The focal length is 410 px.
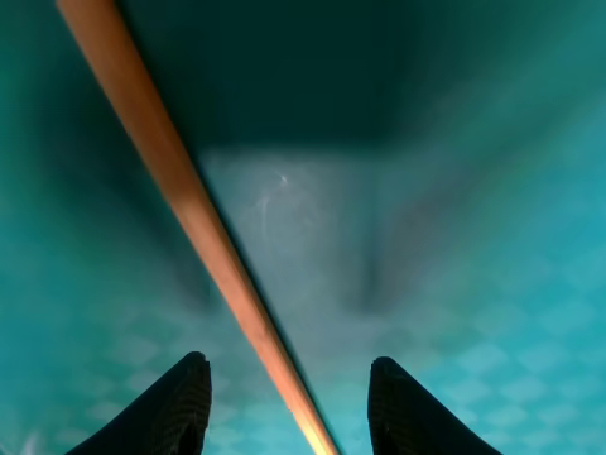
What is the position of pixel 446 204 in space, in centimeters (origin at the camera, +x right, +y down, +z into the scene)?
(2.9, -0.5, 8.5)

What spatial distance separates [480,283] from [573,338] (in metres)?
0.04

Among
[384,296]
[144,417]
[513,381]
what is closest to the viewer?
[144,417]

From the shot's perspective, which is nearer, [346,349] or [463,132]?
[463,132]

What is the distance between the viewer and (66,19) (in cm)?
6.2

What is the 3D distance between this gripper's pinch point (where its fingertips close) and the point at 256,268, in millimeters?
25

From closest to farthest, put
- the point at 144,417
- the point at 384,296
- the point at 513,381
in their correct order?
the point at 144,417 → the point at 384,296 → the point at 513,381

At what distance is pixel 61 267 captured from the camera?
0.312 ft

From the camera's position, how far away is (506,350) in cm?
11.7

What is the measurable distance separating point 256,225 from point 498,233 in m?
0.05

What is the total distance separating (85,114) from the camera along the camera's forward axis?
0.07m

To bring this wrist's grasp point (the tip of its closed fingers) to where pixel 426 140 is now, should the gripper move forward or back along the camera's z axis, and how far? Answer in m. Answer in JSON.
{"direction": "back", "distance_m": 0.019}

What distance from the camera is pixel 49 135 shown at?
0.07 m

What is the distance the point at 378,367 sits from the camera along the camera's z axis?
0.09m

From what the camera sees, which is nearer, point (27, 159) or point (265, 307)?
point (27, 159)

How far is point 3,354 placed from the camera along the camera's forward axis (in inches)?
4.53

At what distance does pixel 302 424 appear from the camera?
139 millimetres

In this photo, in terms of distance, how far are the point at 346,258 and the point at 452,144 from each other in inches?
1.33

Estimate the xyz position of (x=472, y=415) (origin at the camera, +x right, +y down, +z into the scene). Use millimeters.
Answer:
(58, 64, 141)

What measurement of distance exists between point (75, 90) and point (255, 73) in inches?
1.24

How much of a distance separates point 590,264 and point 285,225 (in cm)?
7.2

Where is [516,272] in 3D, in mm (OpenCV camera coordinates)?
(50, 11, 98)

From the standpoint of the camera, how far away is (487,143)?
0.08 meters

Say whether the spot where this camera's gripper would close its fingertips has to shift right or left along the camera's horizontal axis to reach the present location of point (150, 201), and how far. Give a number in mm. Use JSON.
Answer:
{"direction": "left", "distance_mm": 28}

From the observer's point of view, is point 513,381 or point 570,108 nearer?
point 570,108

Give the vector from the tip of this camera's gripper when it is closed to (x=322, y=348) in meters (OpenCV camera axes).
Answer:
(0.009, 0.000, 0.021)

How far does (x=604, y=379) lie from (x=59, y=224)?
15.9 cm
